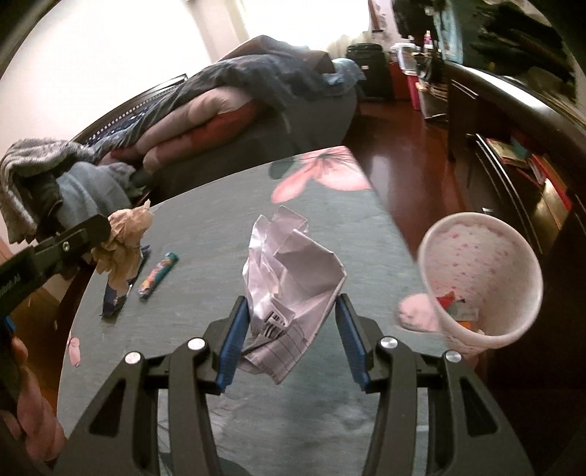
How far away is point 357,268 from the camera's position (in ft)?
0.639

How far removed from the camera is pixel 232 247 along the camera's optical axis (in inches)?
10.38

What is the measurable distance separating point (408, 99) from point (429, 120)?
2.539 ft

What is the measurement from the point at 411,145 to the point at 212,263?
1.579 meters

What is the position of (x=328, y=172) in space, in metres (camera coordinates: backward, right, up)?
(-0.320, 0.051, 0.105)

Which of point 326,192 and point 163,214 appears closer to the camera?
point 326,192

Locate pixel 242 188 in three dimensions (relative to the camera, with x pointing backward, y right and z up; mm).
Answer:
(-356, -85, 89)

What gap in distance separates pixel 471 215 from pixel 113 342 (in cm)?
56.6

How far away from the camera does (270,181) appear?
0.346 meters

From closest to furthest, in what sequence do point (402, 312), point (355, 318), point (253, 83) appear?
point (355, 318)
point (402, 312)
point (253, 83)

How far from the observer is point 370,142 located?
4.788ft

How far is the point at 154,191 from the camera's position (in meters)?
0.795

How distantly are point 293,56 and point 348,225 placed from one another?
0.753m

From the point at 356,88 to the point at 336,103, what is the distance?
76.6cm

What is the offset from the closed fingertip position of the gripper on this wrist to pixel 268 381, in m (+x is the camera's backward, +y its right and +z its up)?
(-0.018, -0.020, -0.068)

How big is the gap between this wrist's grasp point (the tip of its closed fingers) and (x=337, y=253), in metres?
0.097

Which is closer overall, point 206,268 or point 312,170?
point 206,268

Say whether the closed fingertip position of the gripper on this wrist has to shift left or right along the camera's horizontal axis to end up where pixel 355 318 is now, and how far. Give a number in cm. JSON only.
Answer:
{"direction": "right", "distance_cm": 2.6}

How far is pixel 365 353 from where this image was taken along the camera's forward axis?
72 millimetres

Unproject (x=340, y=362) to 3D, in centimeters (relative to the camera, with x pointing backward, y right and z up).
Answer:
(-14.4, 3.3, -8.6)

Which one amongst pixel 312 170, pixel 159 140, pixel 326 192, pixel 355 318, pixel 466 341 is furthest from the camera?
pixel 159 140

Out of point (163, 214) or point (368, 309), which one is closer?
point (368, 309)

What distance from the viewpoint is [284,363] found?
0.101m

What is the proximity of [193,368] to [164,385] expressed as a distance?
1.8cm

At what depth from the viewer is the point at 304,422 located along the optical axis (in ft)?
0.390

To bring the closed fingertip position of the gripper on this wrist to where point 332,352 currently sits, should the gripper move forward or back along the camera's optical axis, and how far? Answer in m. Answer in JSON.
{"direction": "forward", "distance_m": 0.022}

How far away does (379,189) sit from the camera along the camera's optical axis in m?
1.097
